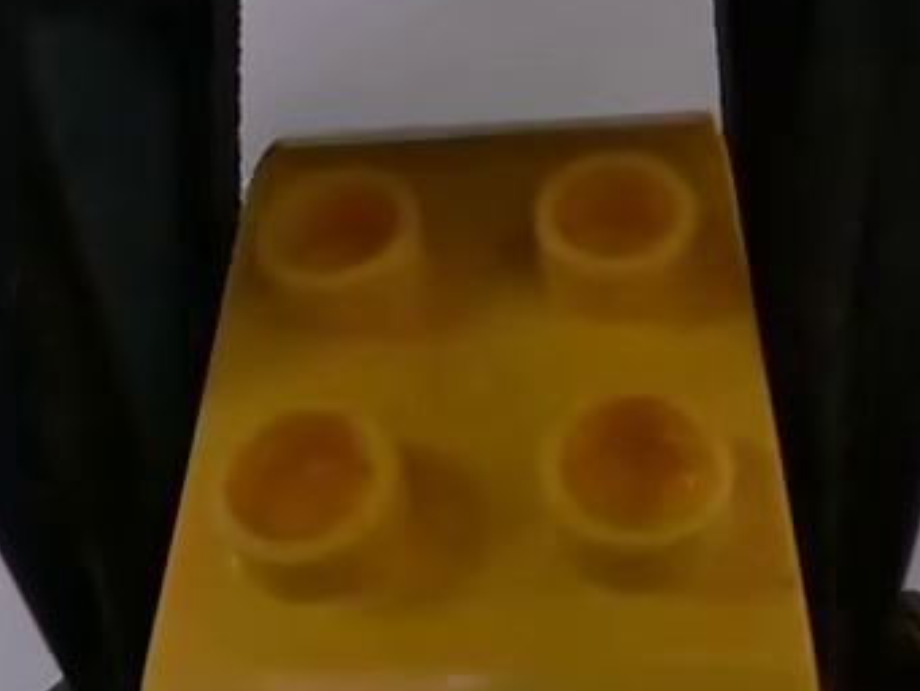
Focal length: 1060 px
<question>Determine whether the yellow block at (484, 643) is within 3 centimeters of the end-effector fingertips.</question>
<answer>nope</answer>
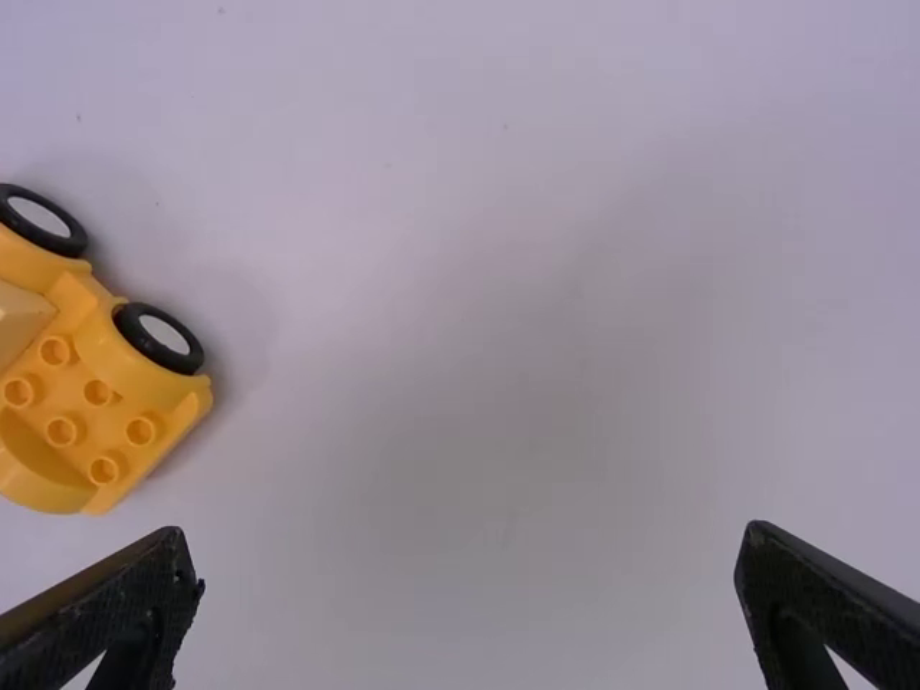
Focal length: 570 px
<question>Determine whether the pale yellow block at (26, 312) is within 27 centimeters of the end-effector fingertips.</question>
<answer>yep</answer>
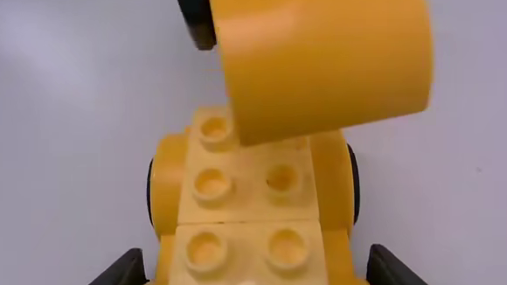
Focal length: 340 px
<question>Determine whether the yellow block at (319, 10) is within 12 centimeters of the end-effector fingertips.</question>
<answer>yep</answer>
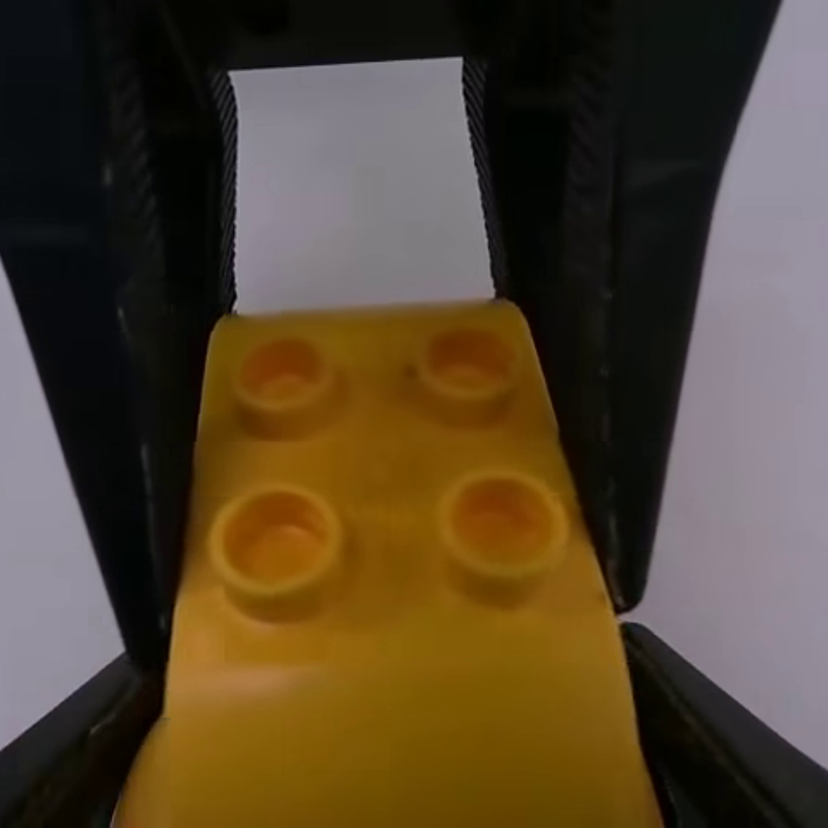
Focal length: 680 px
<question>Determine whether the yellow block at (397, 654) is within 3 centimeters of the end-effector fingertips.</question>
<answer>nope</answer>
